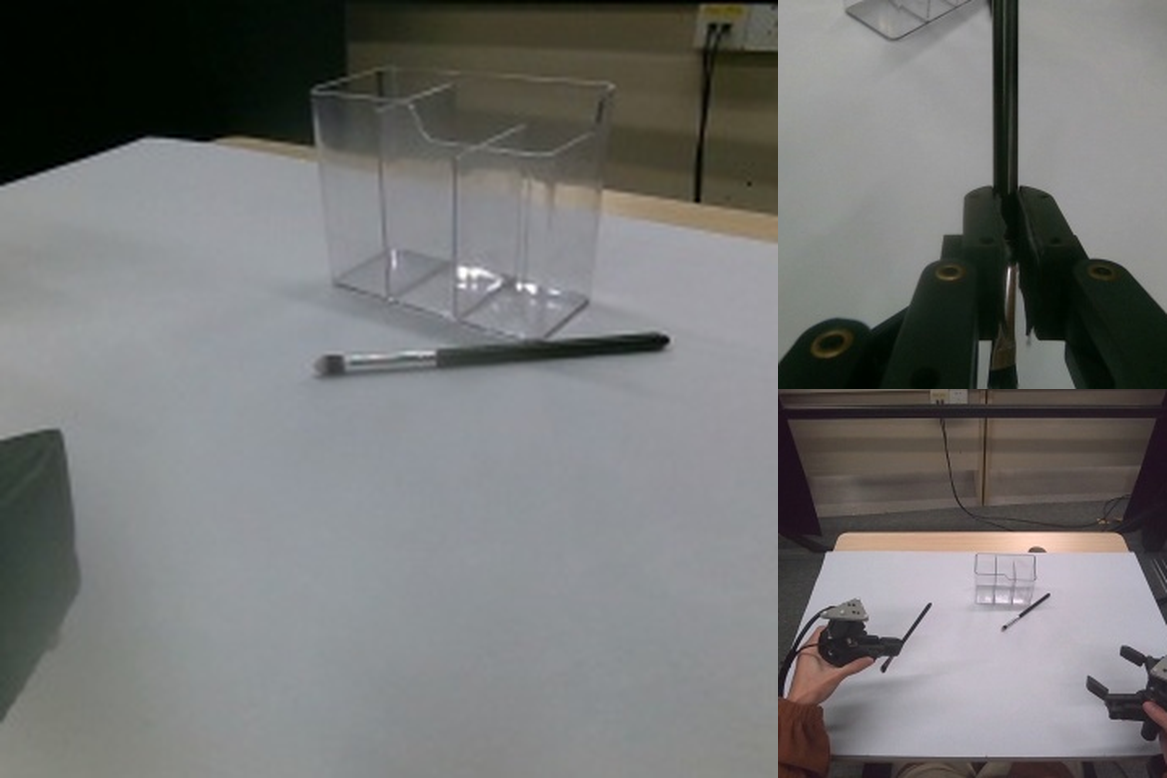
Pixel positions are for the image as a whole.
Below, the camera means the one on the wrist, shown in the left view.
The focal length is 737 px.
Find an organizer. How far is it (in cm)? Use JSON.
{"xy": [461, 190], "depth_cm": 31.3}
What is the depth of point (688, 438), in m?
0.268
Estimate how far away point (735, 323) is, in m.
0.334
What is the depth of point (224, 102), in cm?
117.2
